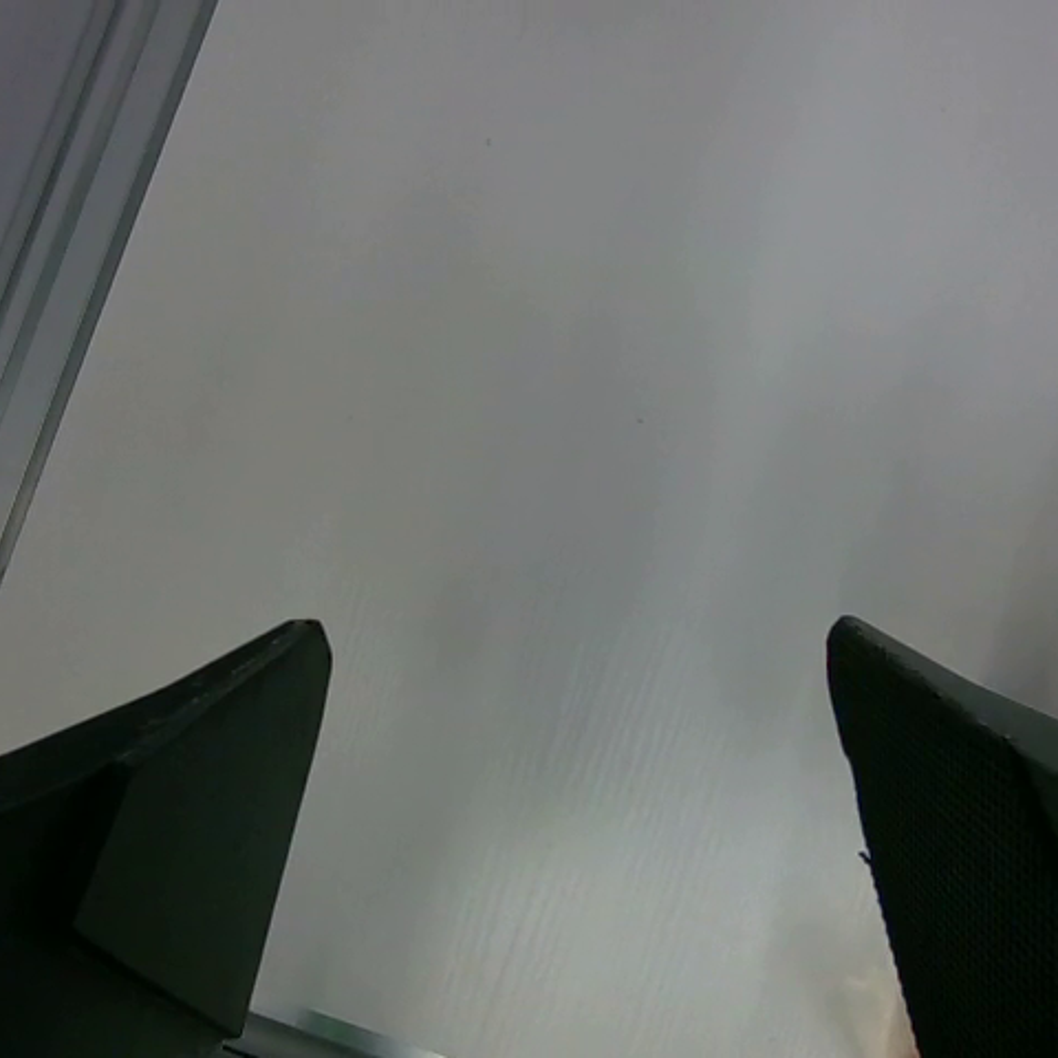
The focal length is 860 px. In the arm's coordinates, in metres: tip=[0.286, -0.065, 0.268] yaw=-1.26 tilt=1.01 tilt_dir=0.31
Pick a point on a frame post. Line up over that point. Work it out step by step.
Frame post: at (14, 419)
Going straight down, the gripper lands at: (574, 648)
Gap right in the image ≈ -0.282 m
Gap up in the image ≈ 0.115 m
Image right, in the arm's axes = (cos(yaw), sin(yaw)) = (cos(-1.26), sin(-1.26)) = (0.306, -0.952)
Image up, in the arm's axes = (-sin(yaw), cos(yaw)) = (0.952, 0.306)
Move = gap right × image right + gap up × image up = -0.282 × (0.306, -0.952) + 0.115 × (0.952, 0.306) = (0.023, 0.304) m
New position = tip + move = (0.286, -0.065) + (0.023, 0.304) = (0.309, 0.239) m
Length of the move = √(0.023² + 0.304²) = 0.305 m
Lined up before moving (within 0.02 m)? 0.305 ≥ 0.02, so no
